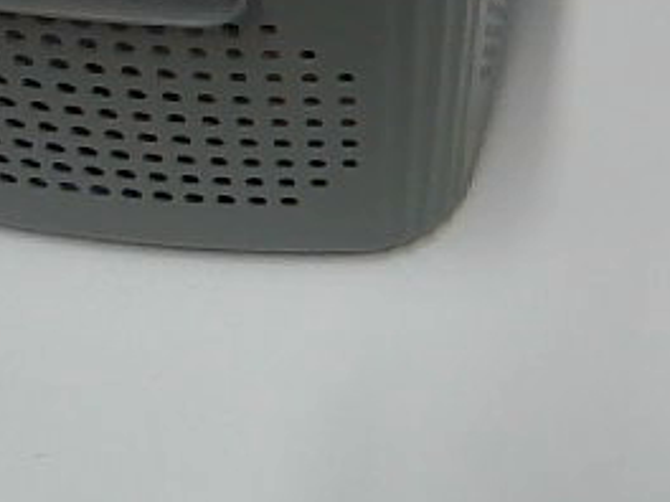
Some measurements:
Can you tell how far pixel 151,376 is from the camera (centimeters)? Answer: ~41.8 centimeters
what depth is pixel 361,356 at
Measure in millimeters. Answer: ~419 millimeters
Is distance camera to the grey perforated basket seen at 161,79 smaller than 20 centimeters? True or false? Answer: false
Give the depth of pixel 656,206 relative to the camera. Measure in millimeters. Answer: ~450 millimeters
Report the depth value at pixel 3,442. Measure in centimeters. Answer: ~40.7 centimeters
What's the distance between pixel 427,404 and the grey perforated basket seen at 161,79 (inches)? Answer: ~5.3 inches
